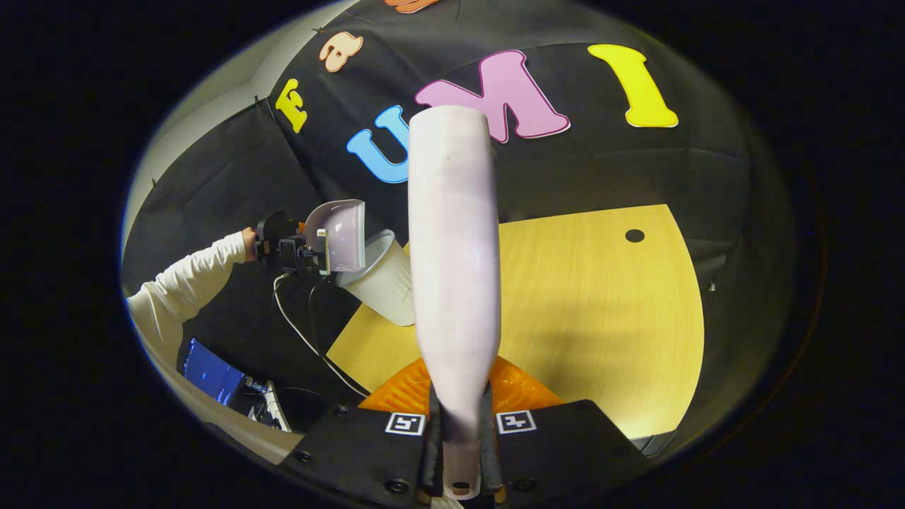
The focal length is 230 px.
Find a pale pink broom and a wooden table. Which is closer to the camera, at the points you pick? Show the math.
Pale pink broom: at (452, 247), depth ≈ 8.5 cm
Wooden table: at (601, 304), depth ≈ 43.4 cm
Comparison: 8.5 < 43.4
Answer: pale pink broom
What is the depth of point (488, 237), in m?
0.09
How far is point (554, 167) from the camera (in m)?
0.59
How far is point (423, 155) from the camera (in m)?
0.09
